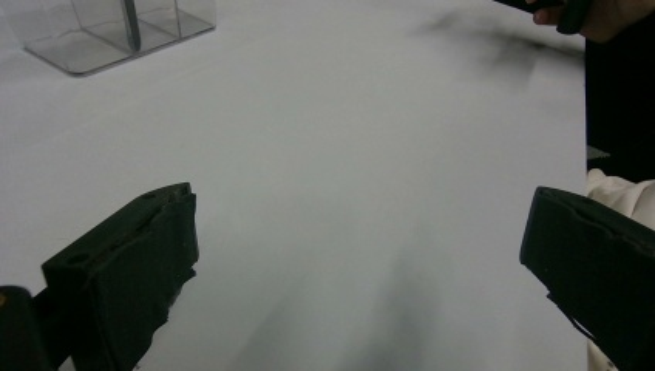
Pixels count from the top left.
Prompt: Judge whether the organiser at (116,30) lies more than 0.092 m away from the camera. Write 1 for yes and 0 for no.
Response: 1

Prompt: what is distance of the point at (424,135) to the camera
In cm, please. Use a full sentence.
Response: In this image, the depth of the point at (424,135) is roughly 23.2 cm.

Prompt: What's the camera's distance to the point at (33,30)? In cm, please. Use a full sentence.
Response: Measured from the camera, the point at (33,30) is 20.8 cm away.

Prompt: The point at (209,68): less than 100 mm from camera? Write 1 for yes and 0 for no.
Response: 0

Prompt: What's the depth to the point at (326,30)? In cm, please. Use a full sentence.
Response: From the lens, the point at (326,30) is about 33.2 cm away.

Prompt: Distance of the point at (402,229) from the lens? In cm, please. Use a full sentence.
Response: From where the picture was taken, the point at (402,229) is about 17.0 cm away.

